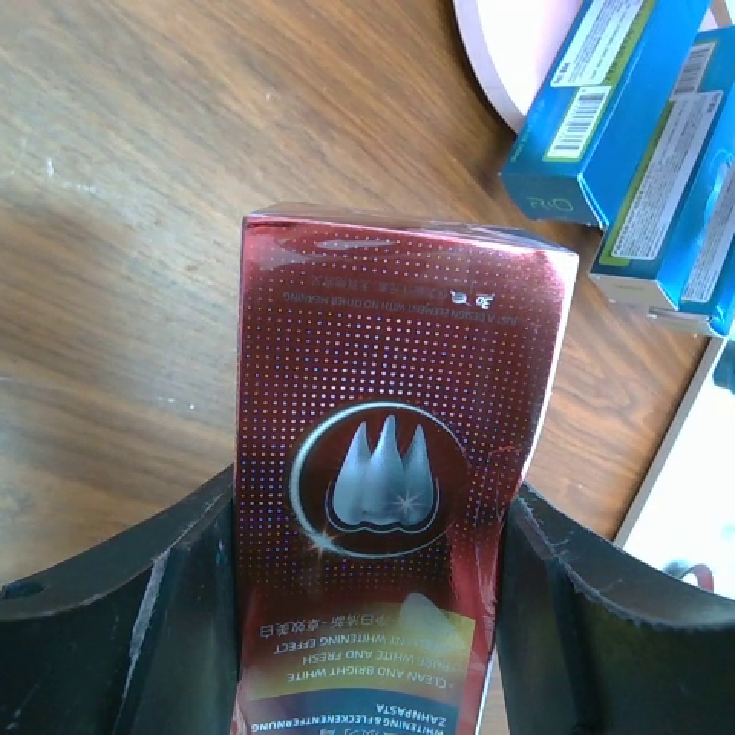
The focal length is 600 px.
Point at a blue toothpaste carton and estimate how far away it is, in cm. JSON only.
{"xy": [578, 149], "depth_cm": 28.4}
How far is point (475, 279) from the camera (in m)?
0.10
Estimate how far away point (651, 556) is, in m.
0.60
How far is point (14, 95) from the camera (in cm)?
19.2
